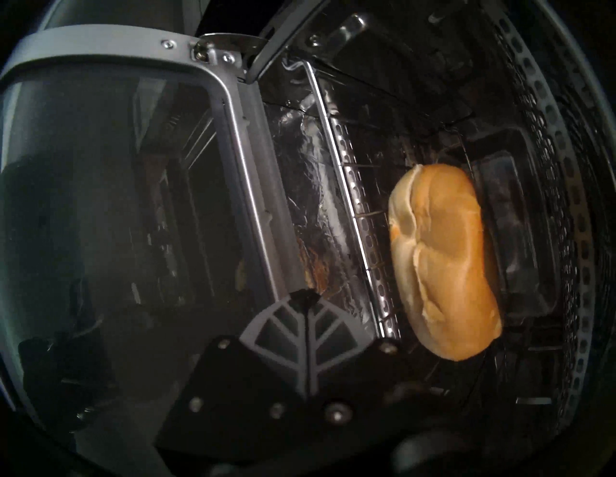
- The golden bagel at (x=442, y=263) is how far from the camera?
A. 11 mm
B. 22 mm
C. 89 mm
D. 44 mm
- C.
- how far away is pixel (x=428, y=345) from the camera in this shot
A. 49 mm
B. 105 mm
C. 478 mm
D. 224 mm
- B.
- From the viewpoint of this shot, is pixel (x=404, y=137) under 200 mm away?
A. Yes
B. No
- B.
- For this image, determine the depth of pixel (x=441, y=131).
A. 37 mm
B. 153 mm
C. 310 mm
D. 76 mm
- C.
- Tell me the distance from the viewpoint to pixel (x=401, y=91).
A. 438 mm
B. 201 mm
- B.
